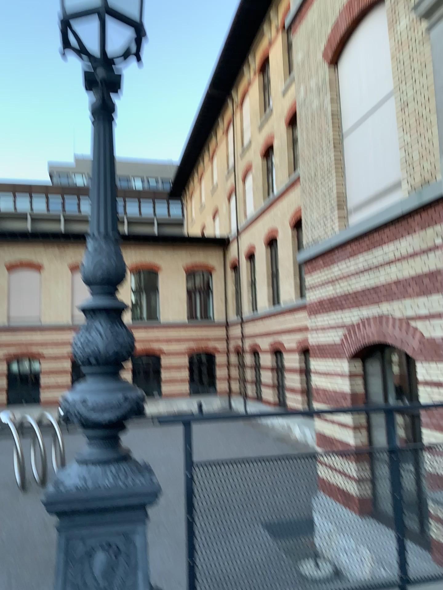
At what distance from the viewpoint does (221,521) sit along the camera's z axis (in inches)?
91.1

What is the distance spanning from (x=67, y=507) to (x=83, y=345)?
0.67 m

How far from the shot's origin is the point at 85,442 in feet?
7.10

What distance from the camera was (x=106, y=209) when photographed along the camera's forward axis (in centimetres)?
236

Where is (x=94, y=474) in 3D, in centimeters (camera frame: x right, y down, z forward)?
(-53, 79, 207)

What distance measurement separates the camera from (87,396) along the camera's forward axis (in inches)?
83.8

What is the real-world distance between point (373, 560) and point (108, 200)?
7.24 feet

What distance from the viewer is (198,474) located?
7.63ft

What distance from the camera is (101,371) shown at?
7.18ft

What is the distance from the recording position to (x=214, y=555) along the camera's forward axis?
7.39ft

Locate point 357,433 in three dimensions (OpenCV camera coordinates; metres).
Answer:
(0.72, 0.76, 2.55)

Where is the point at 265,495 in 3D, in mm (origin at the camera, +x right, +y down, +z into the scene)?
(218, 1009, 2383)

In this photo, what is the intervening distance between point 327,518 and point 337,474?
0.70 ft

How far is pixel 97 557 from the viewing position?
2.00 meters

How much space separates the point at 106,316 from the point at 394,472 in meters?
1.67

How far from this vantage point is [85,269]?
7.75ft
